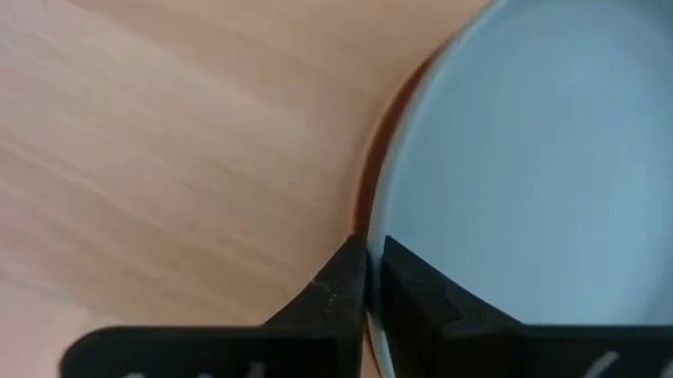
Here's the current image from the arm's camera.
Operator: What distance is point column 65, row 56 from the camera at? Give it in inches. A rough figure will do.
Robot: roughly 5 in
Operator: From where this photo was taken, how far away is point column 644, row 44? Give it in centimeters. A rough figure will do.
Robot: roughly 14 cm
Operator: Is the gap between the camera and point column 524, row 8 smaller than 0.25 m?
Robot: yep
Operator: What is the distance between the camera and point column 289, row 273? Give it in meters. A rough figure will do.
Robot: roughly 0.13 m
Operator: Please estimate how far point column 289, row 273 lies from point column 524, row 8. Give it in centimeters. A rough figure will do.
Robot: roughly 12 cm
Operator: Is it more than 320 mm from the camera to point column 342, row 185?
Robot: nope
